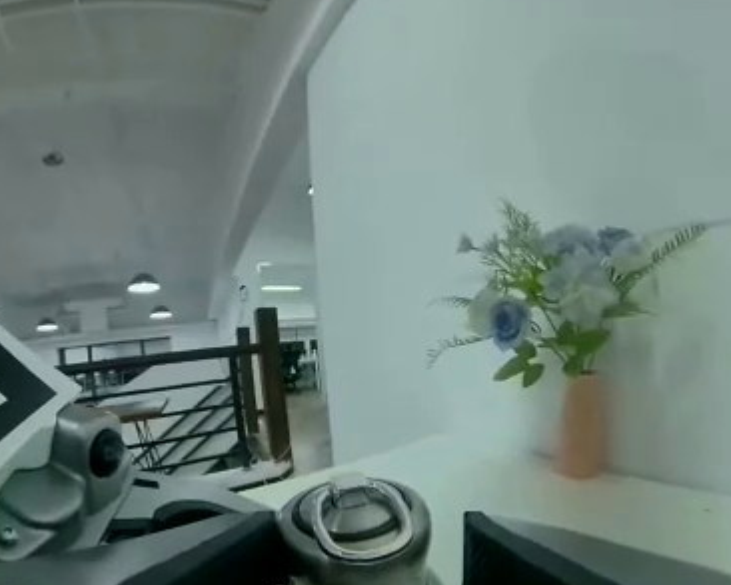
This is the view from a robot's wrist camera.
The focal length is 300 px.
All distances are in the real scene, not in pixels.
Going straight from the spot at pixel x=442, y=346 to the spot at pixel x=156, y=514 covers 52.7 centimeters.
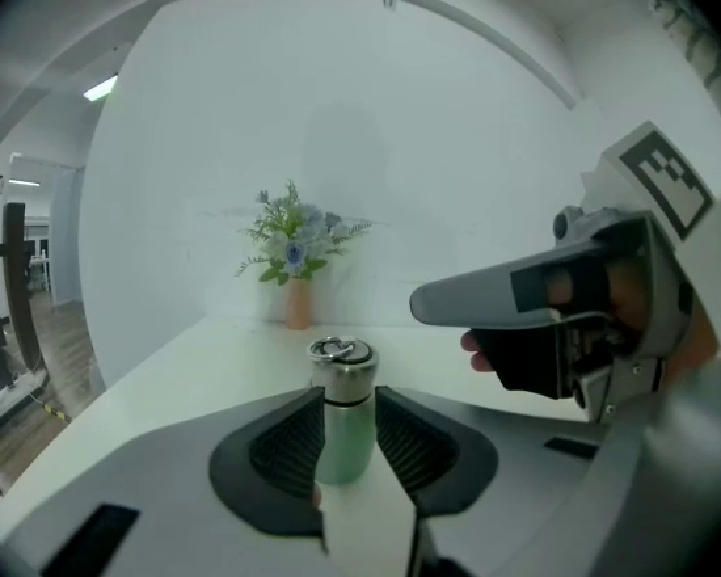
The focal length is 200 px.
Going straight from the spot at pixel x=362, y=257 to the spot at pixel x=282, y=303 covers 24.2 centimeters.
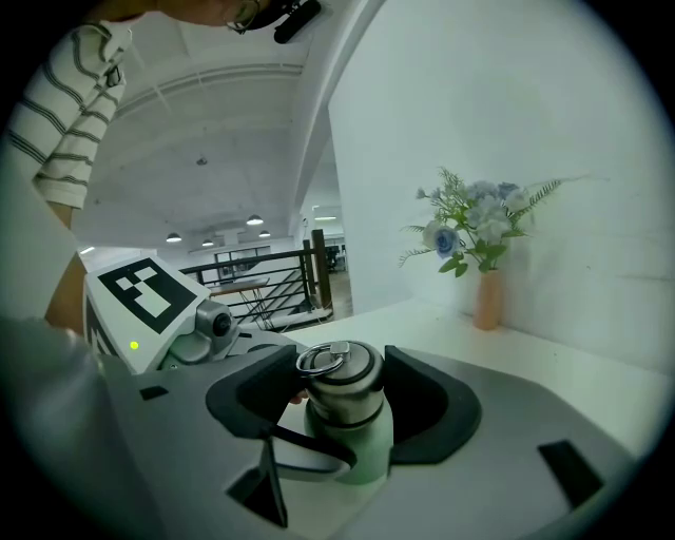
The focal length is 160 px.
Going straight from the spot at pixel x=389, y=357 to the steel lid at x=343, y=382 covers 2.8 centimeters.
